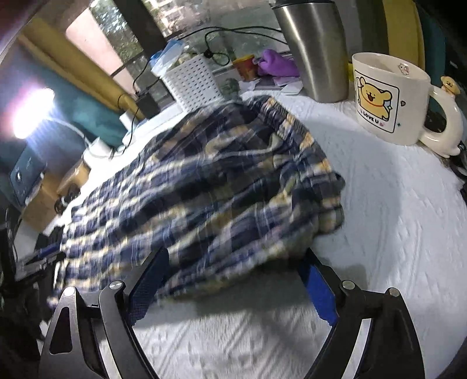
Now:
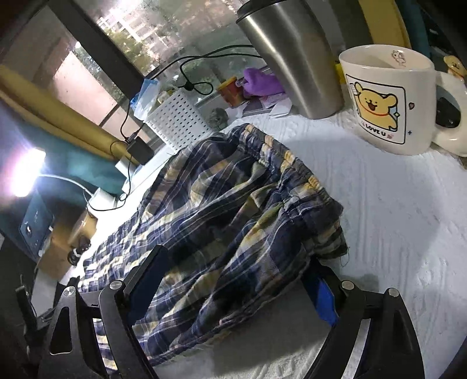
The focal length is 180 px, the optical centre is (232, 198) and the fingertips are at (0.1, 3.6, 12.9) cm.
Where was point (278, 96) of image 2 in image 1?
[290, 79]
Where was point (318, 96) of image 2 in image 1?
[327, 85]
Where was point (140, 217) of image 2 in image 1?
[144, 162]
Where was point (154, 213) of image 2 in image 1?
[161, 159]
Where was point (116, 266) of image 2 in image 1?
[111, 208]
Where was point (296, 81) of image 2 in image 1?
[311, 68]
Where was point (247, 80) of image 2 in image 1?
[266, 59]
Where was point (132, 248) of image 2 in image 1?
[132, 189]
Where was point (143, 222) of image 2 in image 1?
[147, 166]
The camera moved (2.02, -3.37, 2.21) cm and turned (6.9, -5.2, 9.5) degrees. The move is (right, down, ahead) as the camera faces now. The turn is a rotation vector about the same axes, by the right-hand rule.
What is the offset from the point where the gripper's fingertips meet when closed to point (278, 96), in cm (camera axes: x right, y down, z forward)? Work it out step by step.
Same point in image 1: (290, 79)
Lens distortion: too large to triangulate
Estimated depth ≈ 26.1 cm
Right of the camera ≈ 7.7 cm
Down from the camera ≈ -17.2 cm
Offset = (right, down, depth) - fingertips = (7.7, -17.2, 26.1) - (0.1, 3.6, 12.9) = (7.6, -20.8, 13.2) cm
Between the fingers? no
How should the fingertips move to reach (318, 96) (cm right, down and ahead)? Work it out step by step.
Same point in image 1: (327, 85)
Lens distortion: too large to triangulate
Estimated depth ≈ 16.7 cm
Right of the camera ≈ 10.0 cm
Down from the camera ≈ -11.8 cm
Offset = (right, down, depth) - fingertips = (10.0, -11.8, 16.7) - (0.1, 3.6, 12.9) = (9.9, -15.4, 3.8) cm
Between the fingers? no
